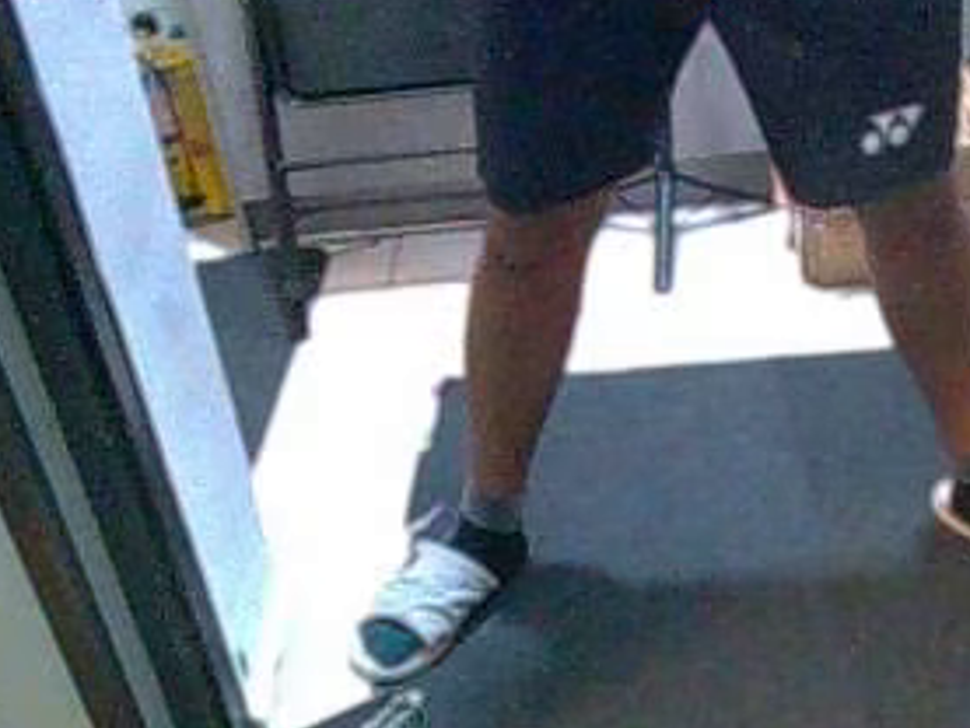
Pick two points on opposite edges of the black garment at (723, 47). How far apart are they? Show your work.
True span ~ 38.0 cm
Edge pixels: (481, 59), (960, 37)
Span in pixels = sqrt((960 - 481)**2 + (59 - 37)**2) = 480 px
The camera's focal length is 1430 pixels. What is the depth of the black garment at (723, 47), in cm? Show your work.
Distance from the camera = focal length * true span / span in pixels = 1430 * 38.0 / 480 = 113.2 cm
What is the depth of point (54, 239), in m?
0.916
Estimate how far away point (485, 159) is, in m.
1.186
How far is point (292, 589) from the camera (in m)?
1.423
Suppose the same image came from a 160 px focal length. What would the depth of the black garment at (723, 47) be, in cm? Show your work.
Distance from the camera = focal length * true span / span in pixels = 160 * 38.0 / 480 = 12.7 cm
